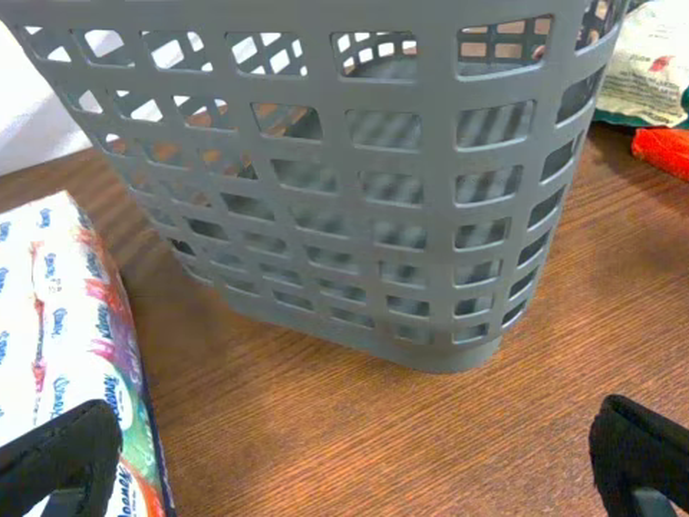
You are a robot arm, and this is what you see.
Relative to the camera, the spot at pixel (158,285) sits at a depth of 14 inches.
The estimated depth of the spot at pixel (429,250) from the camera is 7 inches.
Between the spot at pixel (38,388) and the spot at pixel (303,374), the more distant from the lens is the spot at pixel (303,374).
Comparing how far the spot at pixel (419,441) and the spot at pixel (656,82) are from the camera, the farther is the spot at pixel (656,82).
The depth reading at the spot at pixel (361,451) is 9 inches.
